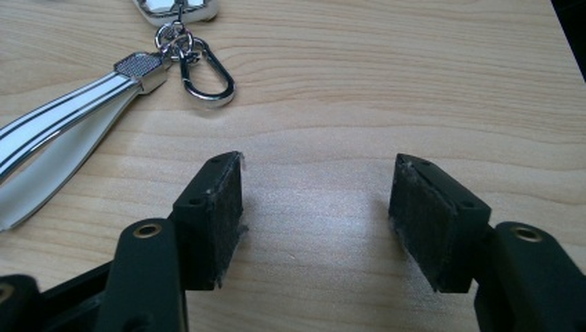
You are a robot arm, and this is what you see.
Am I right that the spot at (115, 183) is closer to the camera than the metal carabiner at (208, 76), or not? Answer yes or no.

Yes.

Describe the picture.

A black two-fingered gripper is open over a light wood-grain surface, with a white strap and a silver carabiner attached to a partly visible object at the upper left.

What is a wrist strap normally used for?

It is used to carry something from the wrist so it isn't dropped.

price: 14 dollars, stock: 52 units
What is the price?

14 dollars

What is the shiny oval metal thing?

It is a carabiner clip.

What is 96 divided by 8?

96 divided by 8 is 12.

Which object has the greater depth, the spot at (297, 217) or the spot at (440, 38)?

The spot at (440, 38).

